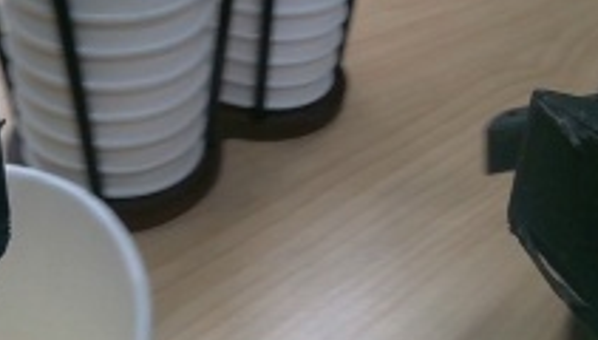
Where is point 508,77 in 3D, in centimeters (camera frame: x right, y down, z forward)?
(13.4, -6.1, 41.6)

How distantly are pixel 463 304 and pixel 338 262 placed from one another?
0.05m

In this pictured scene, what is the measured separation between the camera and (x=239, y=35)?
29.7cm

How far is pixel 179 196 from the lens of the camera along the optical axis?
0.27 metres

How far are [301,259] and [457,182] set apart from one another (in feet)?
0.34

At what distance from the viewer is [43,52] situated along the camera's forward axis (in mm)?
218

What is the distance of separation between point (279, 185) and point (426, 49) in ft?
0.59

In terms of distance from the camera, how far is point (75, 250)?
13.8cm

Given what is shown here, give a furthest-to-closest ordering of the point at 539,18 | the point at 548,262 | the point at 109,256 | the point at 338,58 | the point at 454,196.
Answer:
the point at 539,18 → the point at 338,58 → the point at 454,196 → the point at 109,256 → the point at 548,262

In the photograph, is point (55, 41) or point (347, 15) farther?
point (347, 15)

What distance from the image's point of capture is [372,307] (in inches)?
10.25

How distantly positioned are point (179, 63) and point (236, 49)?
6.8 centimetres

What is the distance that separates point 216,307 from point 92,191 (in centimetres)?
7.1

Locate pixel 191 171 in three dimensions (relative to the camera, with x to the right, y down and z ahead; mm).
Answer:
(-50, 1, 283)

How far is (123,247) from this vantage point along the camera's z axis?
12.3 cm

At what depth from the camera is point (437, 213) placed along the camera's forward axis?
1.009 feet

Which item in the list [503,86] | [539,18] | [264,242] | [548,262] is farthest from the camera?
[539,18]

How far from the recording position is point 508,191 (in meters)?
0.33

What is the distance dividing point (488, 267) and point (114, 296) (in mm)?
198

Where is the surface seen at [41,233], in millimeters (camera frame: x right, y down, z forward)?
(-61, 15, 140)

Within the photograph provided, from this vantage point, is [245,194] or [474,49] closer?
[245,194]

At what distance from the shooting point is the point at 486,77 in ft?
1.35

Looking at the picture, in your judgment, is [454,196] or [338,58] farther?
[338,58]
